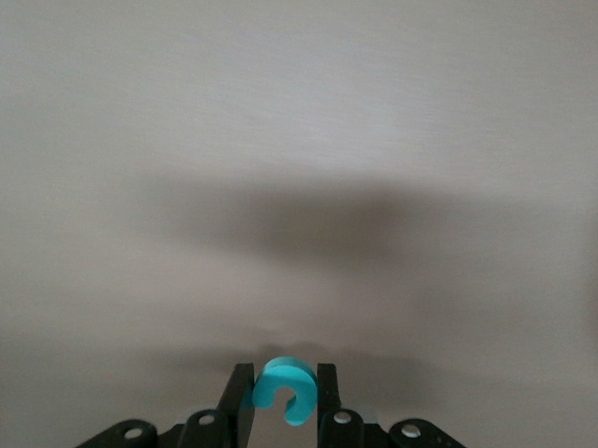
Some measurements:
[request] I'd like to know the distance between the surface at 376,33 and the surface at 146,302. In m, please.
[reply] approx 0.155m
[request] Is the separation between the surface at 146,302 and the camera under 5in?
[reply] no
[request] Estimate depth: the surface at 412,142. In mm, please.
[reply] Estimated at 166mm.
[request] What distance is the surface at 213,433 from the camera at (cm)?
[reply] About 10.9cm from the camera.
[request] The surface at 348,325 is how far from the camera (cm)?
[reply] About 18.1cm from the camera.
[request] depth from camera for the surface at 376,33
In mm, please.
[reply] It's roughly 161mm from the lens.
